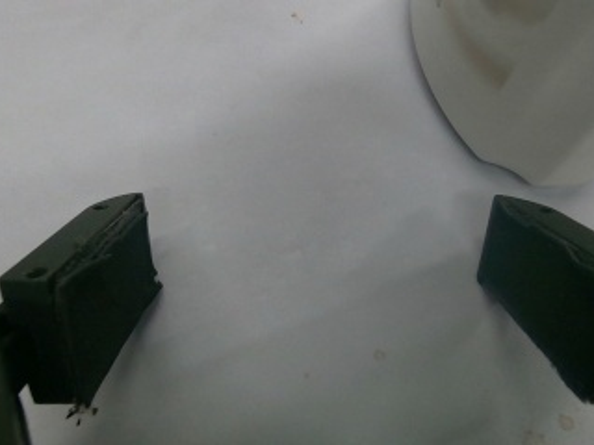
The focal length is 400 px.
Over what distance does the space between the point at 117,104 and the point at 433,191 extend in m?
0.100

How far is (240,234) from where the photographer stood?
0.360ft

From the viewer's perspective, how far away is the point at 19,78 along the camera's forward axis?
12.9 cm

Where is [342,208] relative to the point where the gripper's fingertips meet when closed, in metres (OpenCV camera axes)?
(0.005, -0.011, 0.000)

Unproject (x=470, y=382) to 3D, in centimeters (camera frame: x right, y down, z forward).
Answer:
(4.2, 3.9, 9.7)

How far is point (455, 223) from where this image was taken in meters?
0.113

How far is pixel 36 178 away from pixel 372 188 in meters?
0.097

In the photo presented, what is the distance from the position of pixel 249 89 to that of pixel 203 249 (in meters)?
0.055

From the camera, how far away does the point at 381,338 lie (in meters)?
0.100

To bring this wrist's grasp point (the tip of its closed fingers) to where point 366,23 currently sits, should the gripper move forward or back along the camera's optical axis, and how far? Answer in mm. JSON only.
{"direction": "forward", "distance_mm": 28}

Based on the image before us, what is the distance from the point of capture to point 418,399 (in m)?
0.095

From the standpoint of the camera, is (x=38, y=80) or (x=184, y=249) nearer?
(x=184, y=249)

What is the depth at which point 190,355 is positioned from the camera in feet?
0.321

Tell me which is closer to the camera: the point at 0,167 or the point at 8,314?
the point at 8,314

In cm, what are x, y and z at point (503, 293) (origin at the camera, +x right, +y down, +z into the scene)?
(4.5, 1.6, 8.8)

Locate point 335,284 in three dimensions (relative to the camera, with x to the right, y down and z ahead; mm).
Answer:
(10, 16, 105)

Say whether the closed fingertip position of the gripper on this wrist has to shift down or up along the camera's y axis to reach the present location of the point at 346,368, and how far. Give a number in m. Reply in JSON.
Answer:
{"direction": "down", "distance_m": 0.028}

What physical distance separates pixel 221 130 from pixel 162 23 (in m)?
0.051

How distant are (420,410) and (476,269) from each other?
0.039m

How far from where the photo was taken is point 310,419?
93 millimetres

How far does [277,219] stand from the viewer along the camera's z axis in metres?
0.112

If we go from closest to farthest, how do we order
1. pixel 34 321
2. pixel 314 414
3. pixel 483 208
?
1. pixel 34 321
2. pixel 314 414
3. pixel 483 208

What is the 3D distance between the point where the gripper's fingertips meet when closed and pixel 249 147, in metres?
0.038

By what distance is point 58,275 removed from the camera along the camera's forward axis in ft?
0.204

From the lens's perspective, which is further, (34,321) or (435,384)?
(435,384)

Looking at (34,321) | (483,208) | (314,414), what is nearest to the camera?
(34,321)
